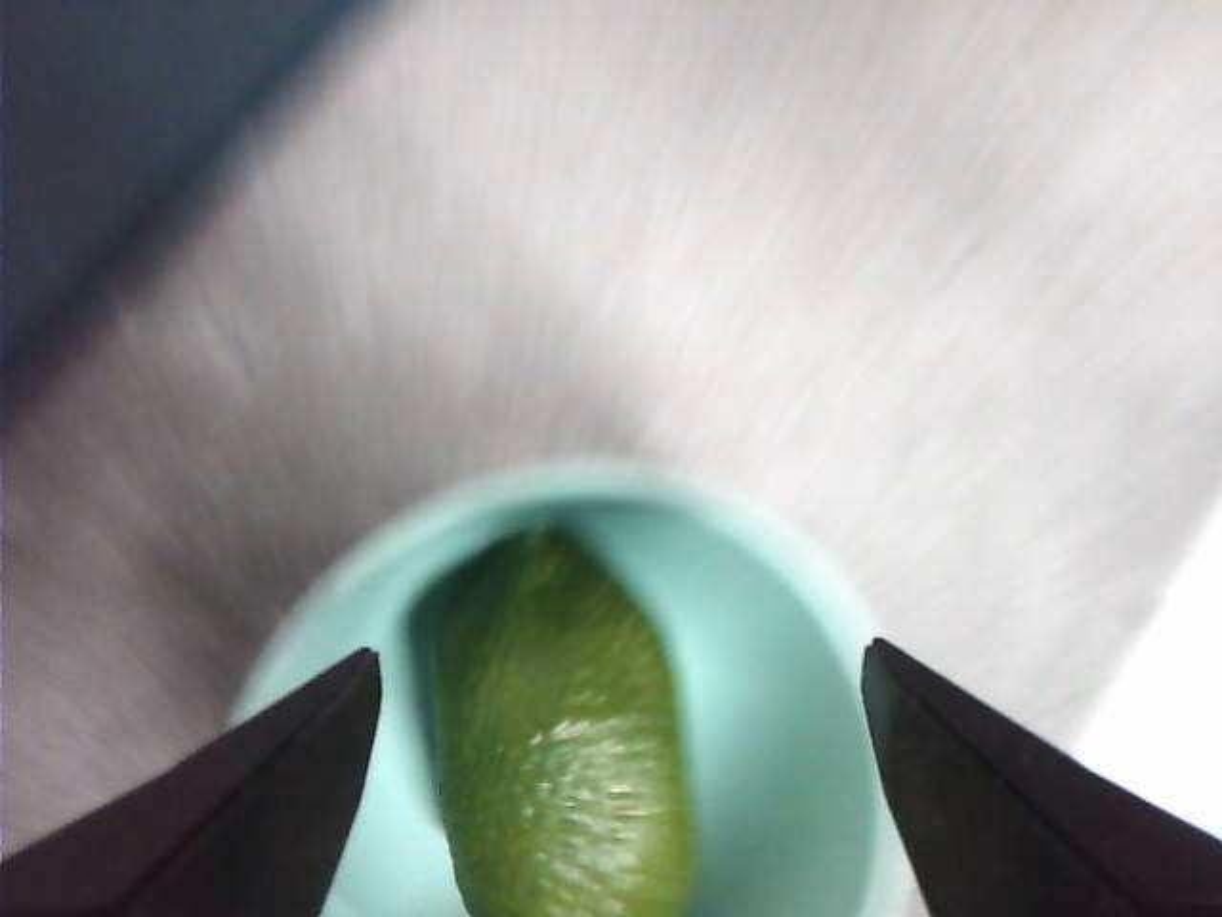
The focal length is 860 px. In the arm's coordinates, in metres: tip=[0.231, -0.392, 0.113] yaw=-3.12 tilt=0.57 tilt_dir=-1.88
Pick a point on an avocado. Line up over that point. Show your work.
Avocado: at (564, 767)
Where the gripper would land: (587, 655)
Error right in the image ≈ -0.004 m
Error up in the image ≈ -0.020 m
Image right, in the arm's axes = (cos(yaw), sin(yaw)) = (cos(-3.12), sin(-3.12)) = (-1.000, -0.022)
Image up, in the arm's axes = (-sin(yaw), cos(yaw)) = (0.022, -1.000)
Move = error right × image right + error up × image up = -0.004 × (-1.000, -0.022) + (-0.020) × (0.022, -1.000) = (0.004, 0.020) m
Target = tip + move = (0.231, -0.392) + (0.004, 0.020) = (0.235, -0.372) m
Length of the move = √(0.004² + 0.020²) = 0.02040 m
Lined up already (within 0.02 m)? 0.02040 ≥ 0.02, so no
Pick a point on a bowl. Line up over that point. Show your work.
Bowl: at (764, 633)
Where the gripper would land: (587, 655)
Error right in the image ≈ 0.039 m
Error up in the image ≈ 0.003 m
Image right, in the arm's axes = (cos(yaw), sin(yaw)) = (cos(-3.12), sin(-3.12)) = (-1.000, -0.022)
Image up, in the arm's axes = (-sin(yaw), cos(yaw)) = (0.022, -1.000)
Move = error right × image right + error up × image up = 0.039 × (-1.000, -0.022) + 0.003 × (0.022, -1.000) = (-0.039, -0.004) m
Target = tip + move = (0.231, -0.392) + (-0.039, -0.004) = (0.192, -0.396) m
Length of the move = √((-0.039)² + (-0.004)²) = 0.039 m
Lined up already (within 0.02 m)? 0.039 ≥ 0.02, so no
